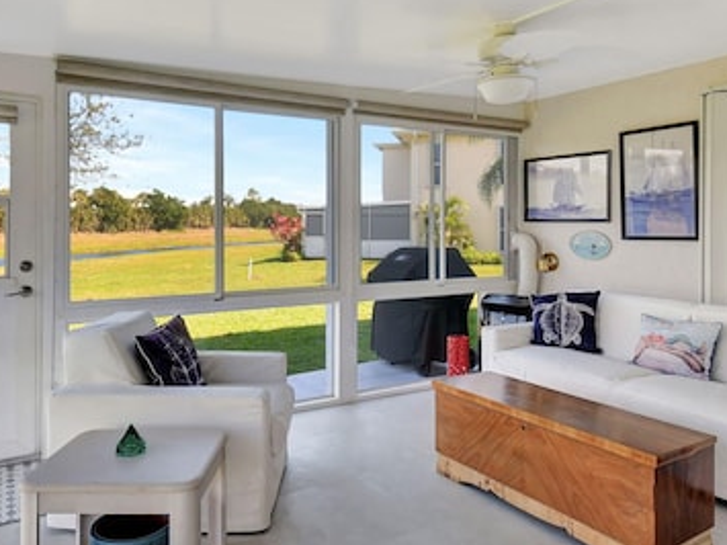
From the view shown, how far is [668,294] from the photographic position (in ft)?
13.5

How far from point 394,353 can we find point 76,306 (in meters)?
2.56

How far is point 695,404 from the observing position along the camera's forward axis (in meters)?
2.98

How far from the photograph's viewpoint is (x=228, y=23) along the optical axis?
292 cm

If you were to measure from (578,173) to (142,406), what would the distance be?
360 centimetres

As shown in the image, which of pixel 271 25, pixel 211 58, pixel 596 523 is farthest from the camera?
pixel 211 58

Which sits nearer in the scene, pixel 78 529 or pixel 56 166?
pixel 78 529

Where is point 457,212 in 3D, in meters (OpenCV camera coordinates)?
(0.78, -0.51, 4.93)

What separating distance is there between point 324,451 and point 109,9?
8.59ft

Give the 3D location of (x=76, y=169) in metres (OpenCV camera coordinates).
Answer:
(-1.74, -0.63, 3.50)

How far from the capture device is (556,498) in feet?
8.63

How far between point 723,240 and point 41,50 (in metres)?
4.24

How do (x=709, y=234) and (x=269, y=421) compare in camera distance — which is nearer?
(x=269, y=421)

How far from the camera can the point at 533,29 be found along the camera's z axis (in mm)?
2998

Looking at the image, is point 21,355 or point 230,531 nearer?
point 230,531

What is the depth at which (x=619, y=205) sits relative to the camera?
172 inches

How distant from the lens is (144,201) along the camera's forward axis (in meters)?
3.72

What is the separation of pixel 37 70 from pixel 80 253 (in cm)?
110

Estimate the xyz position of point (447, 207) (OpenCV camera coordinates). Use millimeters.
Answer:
(683, -540, 4855)

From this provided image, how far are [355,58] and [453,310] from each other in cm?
232

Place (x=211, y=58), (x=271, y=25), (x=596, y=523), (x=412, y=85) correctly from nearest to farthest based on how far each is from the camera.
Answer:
(x=596, y=523)
(x=271, y=25)
(x=211, y=58)
(x=412, y=85)

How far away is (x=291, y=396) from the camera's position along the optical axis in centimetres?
316

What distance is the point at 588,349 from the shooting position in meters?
4.10
